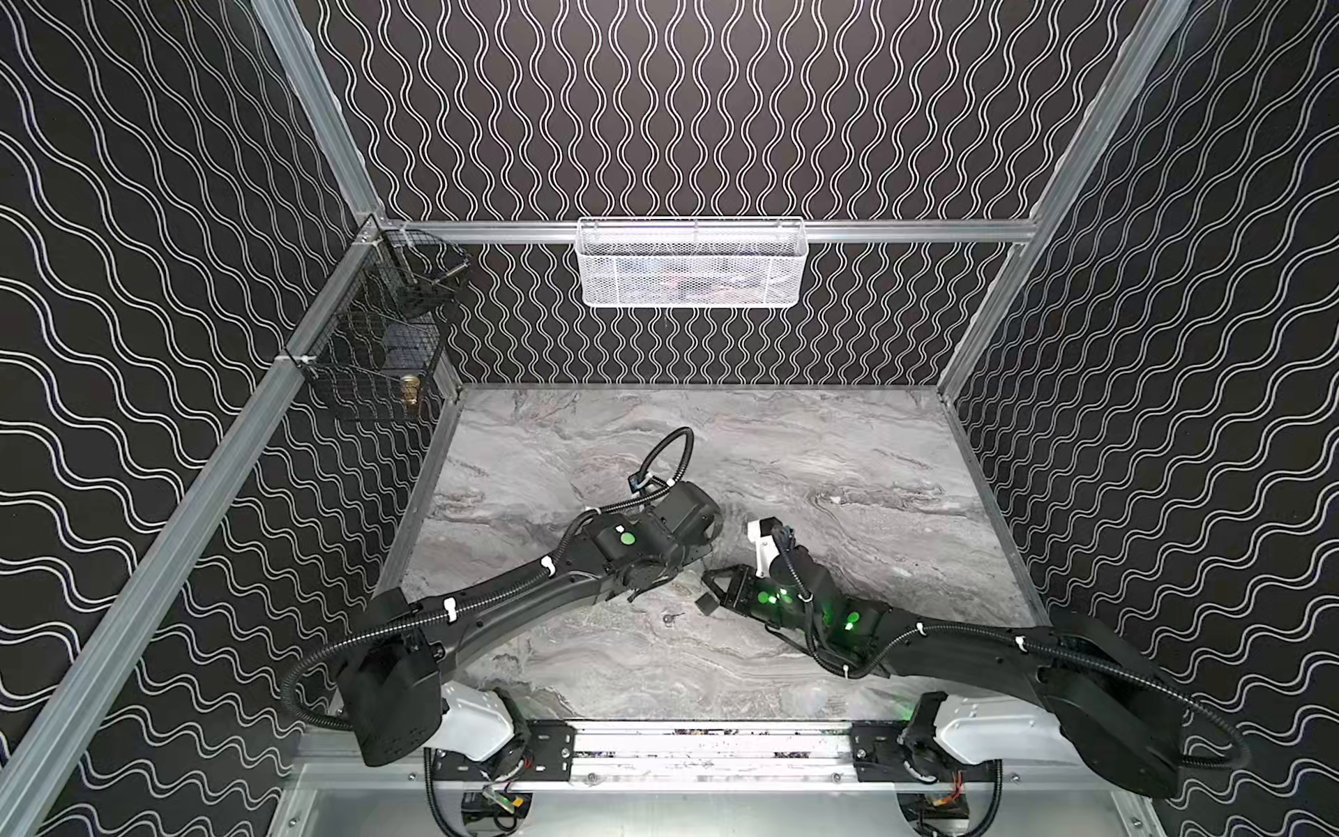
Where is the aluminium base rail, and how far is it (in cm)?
(683, 755), 76.9 cm
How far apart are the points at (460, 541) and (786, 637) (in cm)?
62.0
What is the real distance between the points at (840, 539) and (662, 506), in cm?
50.7
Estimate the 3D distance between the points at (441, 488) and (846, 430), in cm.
86.6
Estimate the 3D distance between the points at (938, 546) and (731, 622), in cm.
42.1
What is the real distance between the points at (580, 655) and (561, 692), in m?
0.062
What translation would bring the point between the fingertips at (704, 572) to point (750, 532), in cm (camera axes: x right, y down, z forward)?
6.8, -6.9, -3.3
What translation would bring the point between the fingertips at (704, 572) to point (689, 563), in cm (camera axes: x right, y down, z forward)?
-2.6, -3.7, -9.6
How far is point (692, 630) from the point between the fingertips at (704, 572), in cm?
12.9
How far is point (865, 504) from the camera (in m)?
1.029
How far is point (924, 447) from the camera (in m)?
1.126
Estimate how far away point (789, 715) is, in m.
0.794
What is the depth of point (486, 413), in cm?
117.6
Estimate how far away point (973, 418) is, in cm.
117.6
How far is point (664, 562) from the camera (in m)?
0.590
